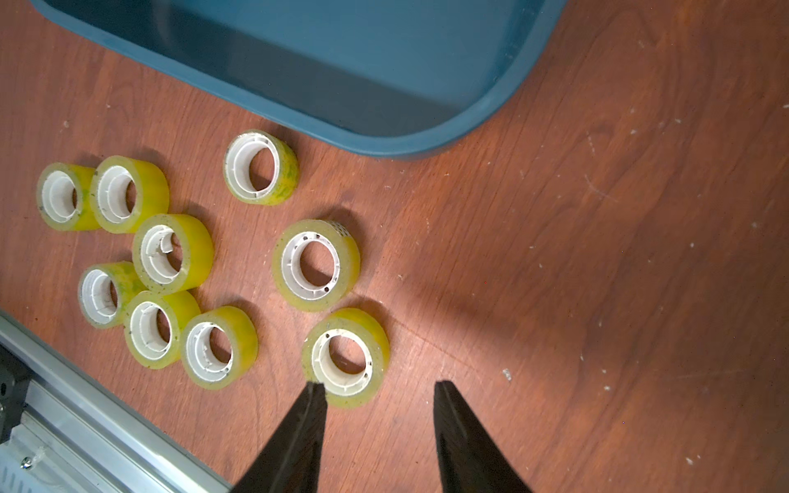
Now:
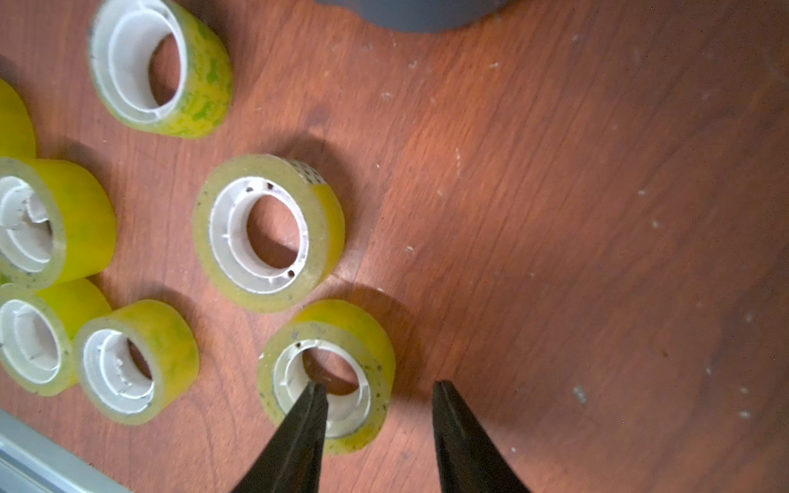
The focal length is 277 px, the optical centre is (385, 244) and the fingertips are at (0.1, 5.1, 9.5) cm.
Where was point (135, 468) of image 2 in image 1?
[198, 434]
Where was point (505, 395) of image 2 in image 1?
[460, 374]
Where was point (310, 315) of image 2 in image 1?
[336, 315]
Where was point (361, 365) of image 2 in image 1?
[367, 345]
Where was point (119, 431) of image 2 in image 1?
[191, 405]
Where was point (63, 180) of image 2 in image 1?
[190, 227]
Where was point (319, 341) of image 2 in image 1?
[342, 331]
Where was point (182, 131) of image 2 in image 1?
[268, 203]
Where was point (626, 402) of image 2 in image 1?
[535, 380]
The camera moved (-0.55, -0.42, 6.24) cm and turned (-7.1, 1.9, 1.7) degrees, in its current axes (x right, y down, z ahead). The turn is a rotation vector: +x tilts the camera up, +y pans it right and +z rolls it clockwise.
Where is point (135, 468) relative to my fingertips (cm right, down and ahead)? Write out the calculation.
Same point in image 1: (198, 434)
Lens distortion: small
Corrected for the turn = (198, 434) rotated by (7.1, -1.9, -1.7) degrees = (204, 396)
Shift in y = 396 - 468 = -72 px
Pixels from centre = 396 - 244 = 152 px
Depth = (focal length × move down - pixels from centre × move ahead) / shift = (277 × (-0.42) - 152 × 6.24) / (-72) = (-116.34 - 948.48) / (-72) = -1064.82 / (-72) = 14.8 cm
Right of the camera ≈ -13.4 cm
Down from the camera ≈ 11.3 cm
From the fingertips = (right, down, depth) - fingertips = (-13.4, 11.3, 14.8) - (0.1, 5.1, 9.5) = (-13.5, 6.2, 5.3) cm
Would the fingertips close on that exact spot? no
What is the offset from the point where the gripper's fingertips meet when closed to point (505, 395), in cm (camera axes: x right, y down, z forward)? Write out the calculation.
Same point in image 1: (460, 374)
Lens distortion: small
Corrected for the turn = (460, 374) rotated by (7.1, -1.9, -1.7) degrees = (450, 331)
Shift in y = 331 - 395 = -64 px
Pixels from centre = 331 - 244 = 87 px
Depth = (focal length × move down - pixels from centre × move ahead) / shift = (277 × (-0.42) - 87 × 6.24) / (-64) = (-116.34 - 542.88) / (-64) = -659.22 / (-64) = 10.3 cm
Right of the camera ≈ 4.5 cm
Down from the camera ≈ 5.3 cm
From the fingertips = (right, down, depth) - fingertips = (4.5, 5.3, 10.3) - (0.1, 5.1, 9.5) = (4.4, 0.2, 0.8) cm
Would the fingertips close on that exact spot? maybe
